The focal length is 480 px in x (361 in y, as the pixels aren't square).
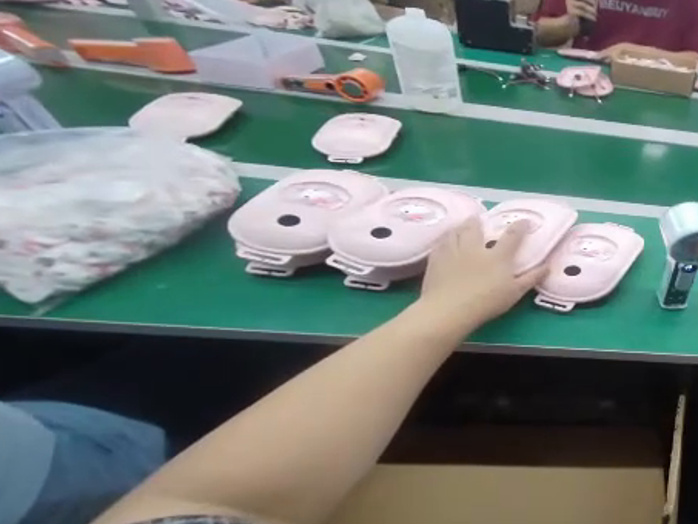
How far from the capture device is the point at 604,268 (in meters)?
0.477

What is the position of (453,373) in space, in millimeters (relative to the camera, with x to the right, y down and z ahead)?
(125, 224, 803)

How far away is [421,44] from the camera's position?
0.883 m

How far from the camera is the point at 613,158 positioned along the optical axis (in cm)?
139.8

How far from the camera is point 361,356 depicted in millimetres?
374

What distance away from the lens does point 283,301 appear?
596 millimetres

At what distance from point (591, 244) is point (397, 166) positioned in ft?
1.454

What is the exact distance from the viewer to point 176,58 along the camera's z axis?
1.135 m

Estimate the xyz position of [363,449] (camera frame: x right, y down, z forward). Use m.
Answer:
(0.002, 0.157, 0.357)

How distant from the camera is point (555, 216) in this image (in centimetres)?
53.3

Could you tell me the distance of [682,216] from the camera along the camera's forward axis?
37.5 centimetres

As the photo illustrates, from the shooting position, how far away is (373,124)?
875 mm

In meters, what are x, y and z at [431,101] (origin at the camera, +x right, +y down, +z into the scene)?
(0.119, -0.369, 0.951)
